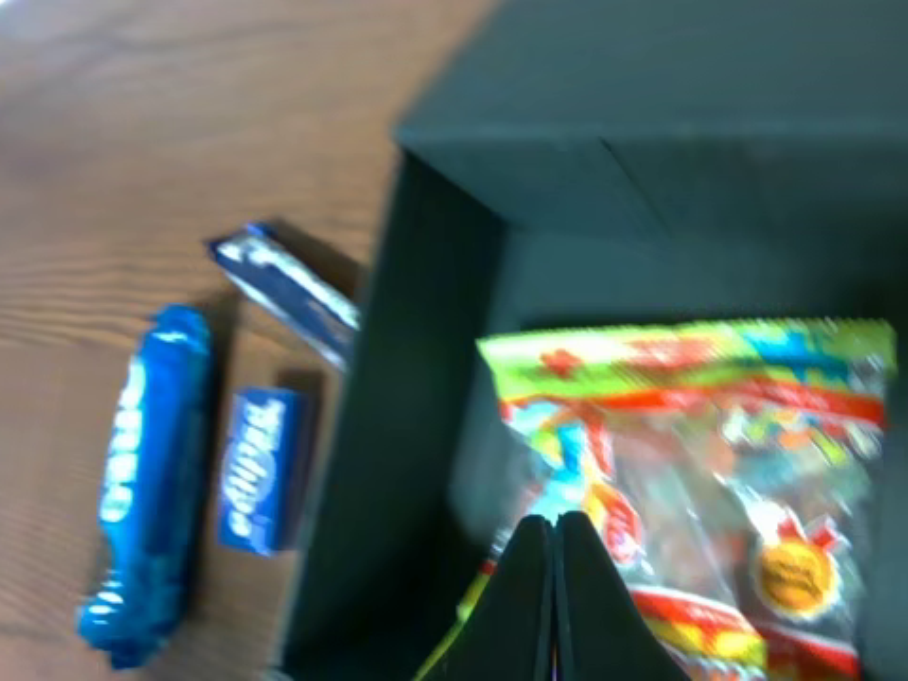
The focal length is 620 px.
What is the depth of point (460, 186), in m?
0.240
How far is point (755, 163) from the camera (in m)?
0.169
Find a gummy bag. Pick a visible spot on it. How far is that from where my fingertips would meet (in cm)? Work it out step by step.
Where the fingertips would meet: at (543, 563), depth ≈ 9.5 cm
Gummy bag: at (698, 426), depth ≈ 20.3 cm
Ahead = object depth − fingertip depth = 20.3 − 9.5 = 10.8 cm
Right of the fingertips ≈ 5.1 cm
Down from the fingertips ≈ -0.5 cm
Distance = √(ahead² + right² + down²) = √(10.8² + 5.1² + (-0.5)²) = 12.0 cm
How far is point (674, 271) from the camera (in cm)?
23.7
